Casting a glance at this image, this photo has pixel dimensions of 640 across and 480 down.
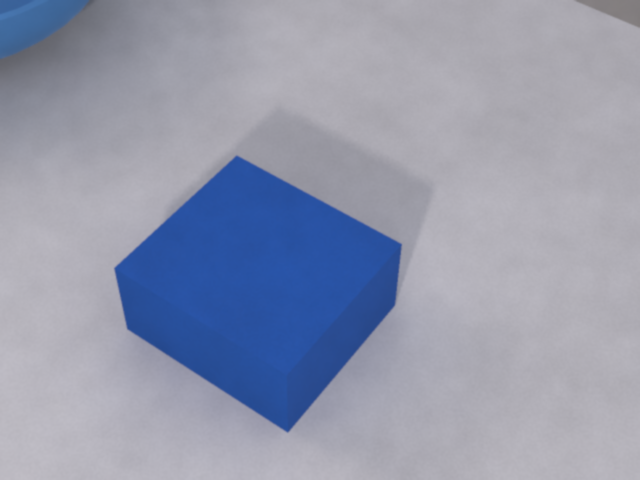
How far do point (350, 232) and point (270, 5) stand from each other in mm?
150

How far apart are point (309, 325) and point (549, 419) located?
7.6cm

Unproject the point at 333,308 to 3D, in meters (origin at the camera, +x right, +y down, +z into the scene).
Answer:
(0.004, 0.019, 0.293)

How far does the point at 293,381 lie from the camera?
0.28 meters

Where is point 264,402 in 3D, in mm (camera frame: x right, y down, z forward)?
(-15, 45, 298)

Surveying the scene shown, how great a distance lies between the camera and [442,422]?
304 mm

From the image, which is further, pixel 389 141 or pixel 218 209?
pixel 389 141

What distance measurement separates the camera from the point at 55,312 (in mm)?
328

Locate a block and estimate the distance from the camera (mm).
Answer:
[260,289], 297 mm

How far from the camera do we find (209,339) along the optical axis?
0.962 ft

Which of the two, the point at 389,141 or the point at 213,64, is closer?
the point at 389,141

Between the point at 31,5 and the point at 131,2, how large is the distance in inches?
2.81

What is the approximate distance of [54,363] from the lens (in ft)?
1.03

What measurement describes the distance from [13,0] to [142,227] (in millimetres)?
130

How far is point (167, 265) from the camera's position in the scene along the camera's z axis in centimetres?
30.2

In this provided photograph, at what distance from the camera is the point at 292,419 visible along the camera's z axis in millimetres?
299

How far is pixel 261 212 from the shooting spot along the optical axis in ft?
1.03

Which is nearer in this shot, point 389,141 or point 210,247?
point 210,247
